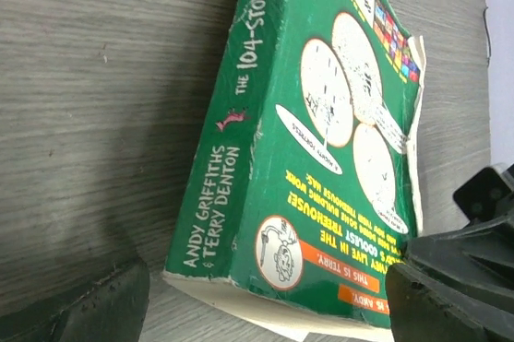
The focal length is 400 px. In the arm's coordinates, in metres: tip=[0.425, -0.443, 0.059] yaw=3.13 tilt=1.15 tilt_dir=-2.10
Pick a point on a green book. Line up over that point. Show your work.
Green book: pixel (299, 215)
Going straight down, the gripper lands at: (264, 270)
Offset right in the image ~ -0.002 m
Offset up in the image ~ 0.020 m
Image right, in the arm's axes = (cos(yaw), sin(yaw)) = (cos(3.13), sin(3.13)) = (-1.000, 0.012)
Image up, in the arm's axes = (-sin(yaw), cos(yaw)) = (-0.012, -1.000)
Move = offset right * image right + offset up * image up = -0.002 * (-1.000, 0.012) + 0.020 * (-0.012, -1.000) = (0.002, -0.020) m
Goal = tip + move = (0.425, -0.443) + (0.002, -0.020) = (0.427, -0.463) m
Length of the move = sqrt(0.002**2 + (-0.020)**2) = 0.02010 m
Lined up before the move (within 0.02 m)? 0.02010 >= 0.02, so no
